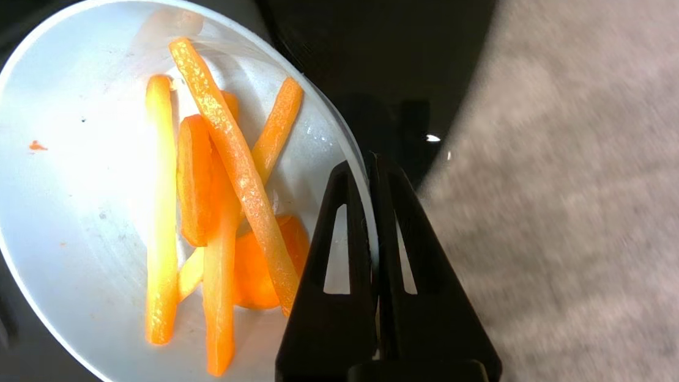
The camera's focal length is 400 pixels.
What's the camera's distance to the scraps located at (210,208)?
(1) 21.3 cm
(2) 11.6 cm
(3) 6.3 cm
2
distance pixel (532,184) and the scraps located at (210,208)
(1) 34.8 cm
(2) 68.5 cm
2
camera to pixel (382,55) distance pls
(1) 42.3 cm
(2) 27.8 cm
2
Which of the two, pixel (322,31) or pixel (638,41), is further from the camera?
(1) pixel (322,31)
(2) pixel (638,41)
2
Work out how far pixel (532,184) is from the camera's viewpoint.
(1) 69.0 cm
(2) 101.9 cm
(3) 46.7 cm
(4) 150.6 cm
1
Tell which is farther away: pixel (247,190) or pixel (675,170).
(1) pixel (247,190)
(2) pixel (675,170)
2
